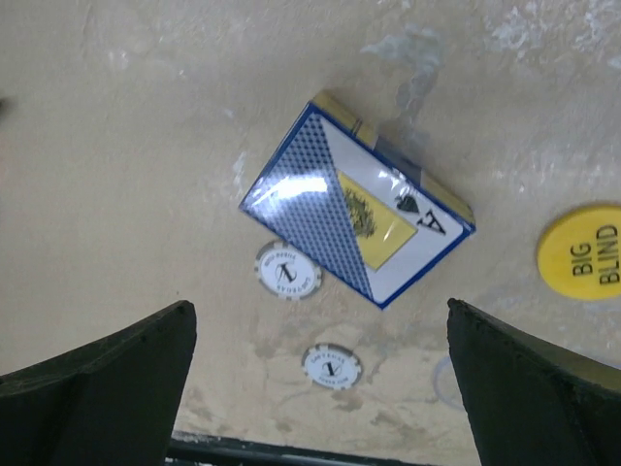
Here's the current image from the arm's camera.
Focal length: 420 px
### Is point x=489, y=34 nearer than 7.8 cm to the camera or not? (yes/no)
no

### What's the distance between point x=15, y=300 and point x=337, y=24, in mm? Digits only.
309

